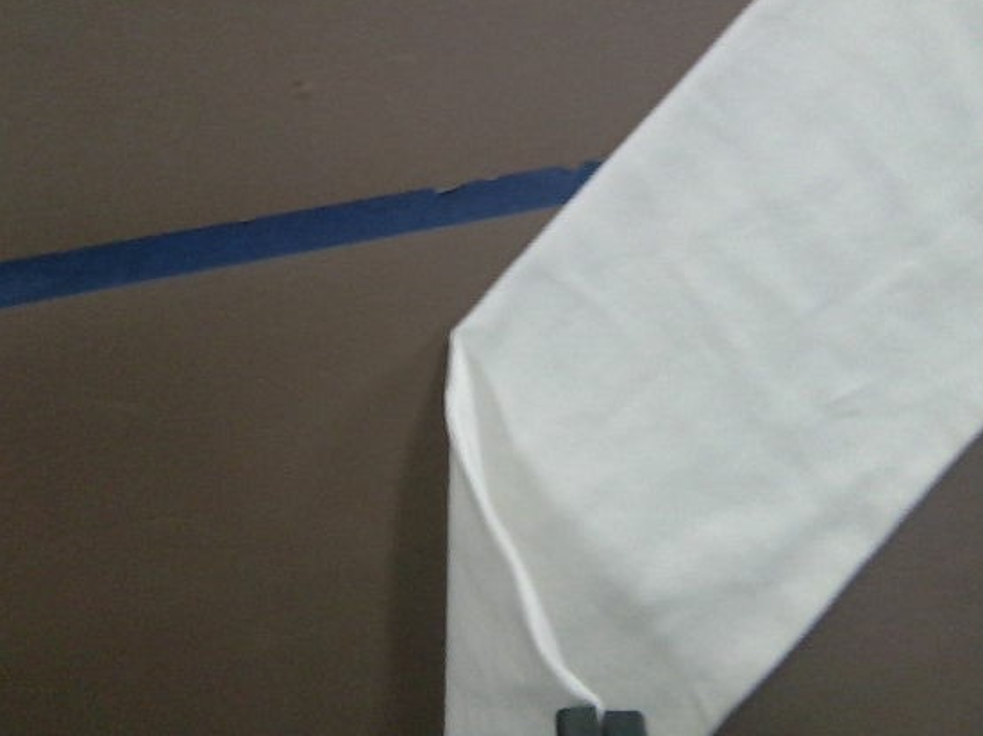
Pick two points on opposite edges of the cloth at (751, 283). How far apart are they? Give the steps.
Physical size ≈ 12.8 cm
Edge pixels: (611, 158), (949, 460)
Apparent size = √((949 - 611)² + (460 - 158)²) = 453 px
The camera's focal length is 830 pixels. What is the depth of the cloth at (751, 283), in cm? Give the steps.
Depth = focal length × physical size / apparent size = 830 × 12.8 / 453 = 23.5 cm
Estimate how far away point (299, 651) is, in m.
0.20
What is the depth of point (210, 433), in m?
0.19
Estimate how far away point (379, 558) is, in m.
0.20
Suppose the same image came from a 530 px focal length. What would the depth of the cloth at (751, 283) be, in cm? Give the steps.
Depth = focal length × physical size / apparent size = 530 × 12.8 / 453 = 15.0 cm
